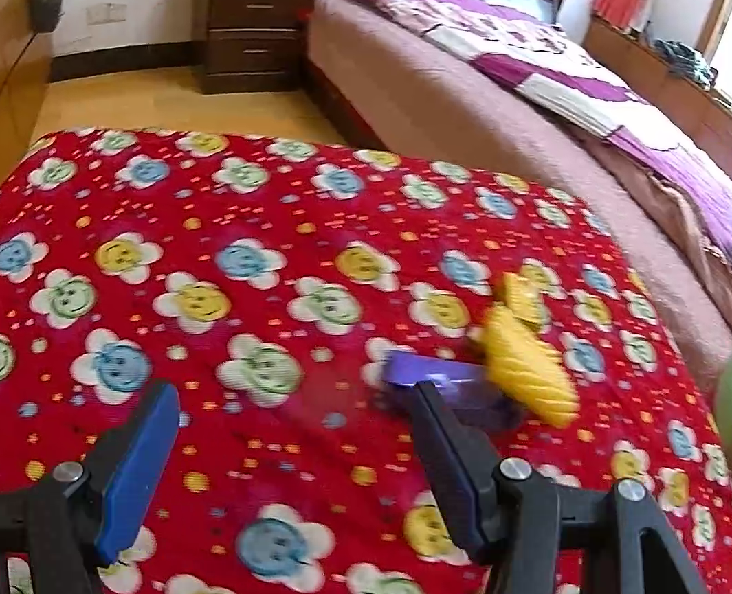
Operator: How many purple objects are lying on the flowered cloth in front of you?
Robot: There is one purple object on the cloth.
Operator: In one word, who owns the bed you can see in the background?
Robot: Unknown
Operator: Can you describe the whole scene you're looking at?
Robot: I'm looking over a red cloth covered in smiling flowers, with a yellow ridged object and a purple object lying on it. Behind it is a bed with a pink cover and purple-and-white bedding, next to a dark set of drawers. Parts of my gripper show along the bottom of the view.
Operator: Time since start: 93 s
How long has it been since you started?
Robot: 93 seconds
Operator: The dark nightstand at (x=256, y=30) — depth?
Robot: 1.338 m
